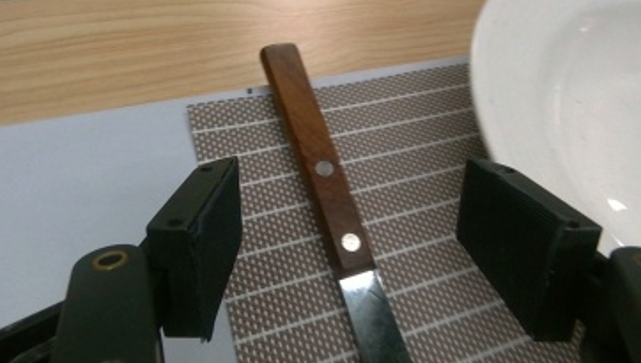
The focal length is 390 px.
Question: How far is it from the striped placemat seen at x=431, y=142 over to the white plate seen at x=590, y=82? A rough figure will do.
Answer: Roughly 0.08 m.

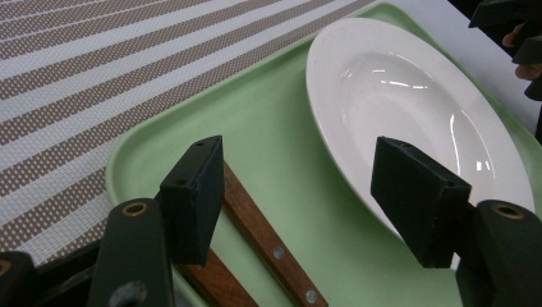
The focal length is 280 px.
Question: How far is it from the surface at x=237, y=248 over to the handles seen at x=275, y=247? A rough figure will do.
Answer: Roughly 0.02 m.

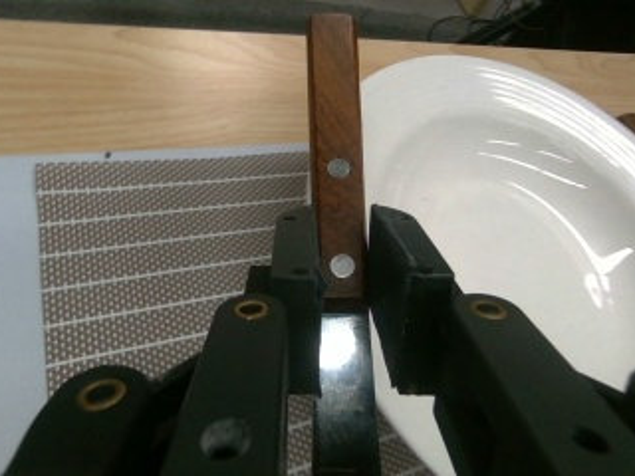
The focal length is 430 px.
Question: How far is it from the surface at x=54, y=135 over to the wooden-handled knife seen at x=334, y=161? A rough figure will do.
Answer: Roughly 0.16 m.

